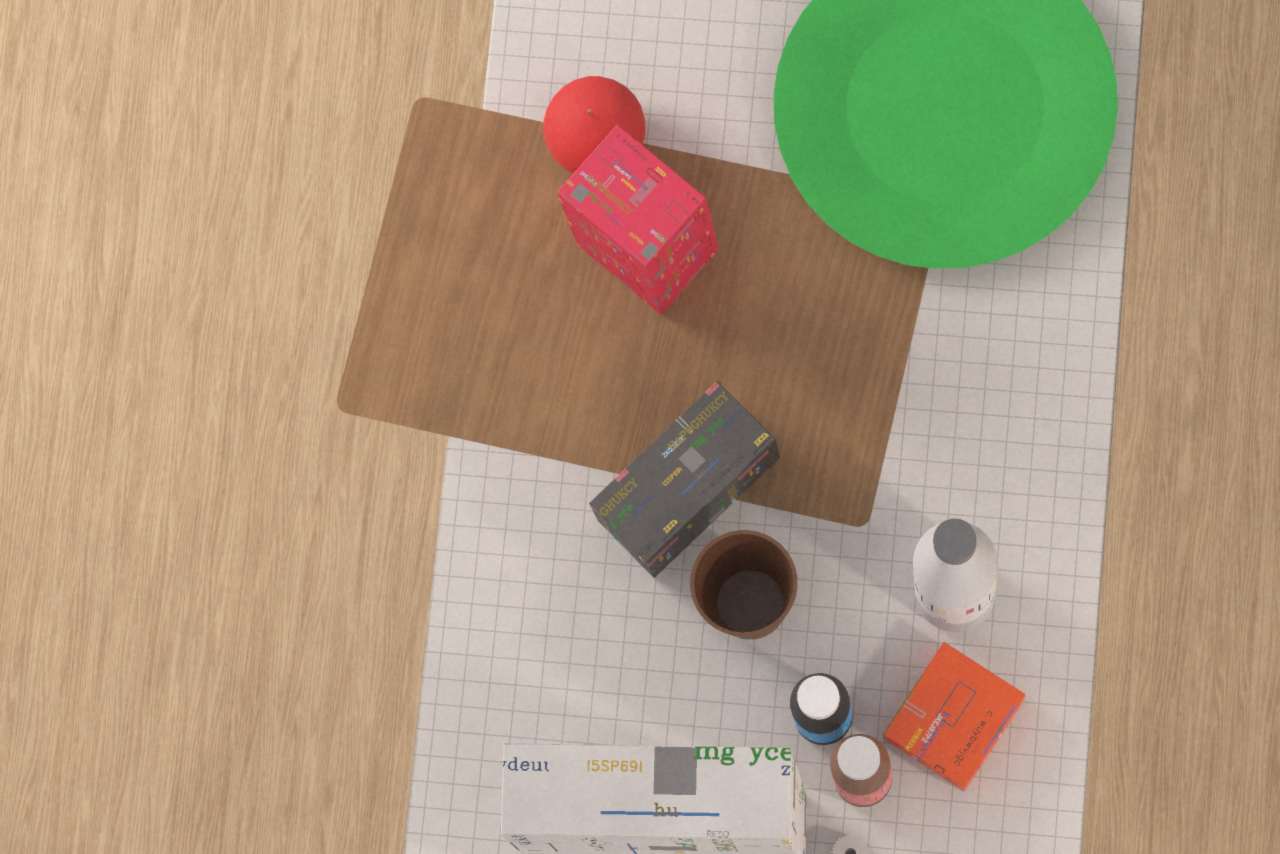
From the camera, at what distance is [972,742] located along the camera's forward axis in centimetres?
298.1

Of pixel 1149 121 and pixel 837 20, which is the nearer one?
pixel 837 20

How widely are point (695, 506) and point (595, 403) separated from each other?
14.5 cm

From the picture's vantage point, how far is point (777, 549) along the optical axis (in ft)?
9.710

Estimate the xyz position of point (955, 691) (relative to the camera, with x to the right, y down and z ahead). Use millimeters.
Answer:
(233, 195, 2989)

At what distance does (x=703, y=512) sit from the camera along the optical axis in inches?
118.03

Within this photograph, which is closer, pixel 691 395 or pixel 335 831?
pixel 691 395

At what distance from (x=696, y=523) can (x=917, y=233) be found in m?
0.284

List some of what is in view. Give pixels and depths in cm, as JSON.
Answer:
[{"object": "plate", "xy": [945, 122], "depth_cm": 310.1}]

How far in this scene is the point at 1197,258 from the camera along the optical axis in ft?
12.077

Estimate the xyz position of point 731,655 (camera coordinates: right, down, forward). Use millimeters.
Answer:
(69, 171, 3036)

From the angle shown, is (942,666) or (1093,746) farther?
(1093,746)

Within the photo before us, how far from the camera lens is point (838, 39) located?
10.216 ft

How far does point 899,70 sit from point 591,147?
0.822 feet

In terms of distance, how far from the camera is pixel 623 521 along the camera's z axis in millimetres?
2987

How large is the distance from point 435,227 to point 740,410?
29.8cm

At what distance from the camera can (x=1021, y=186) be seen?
10.113 feet

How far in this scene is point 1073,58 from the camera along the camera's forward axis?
309.5 centimetres
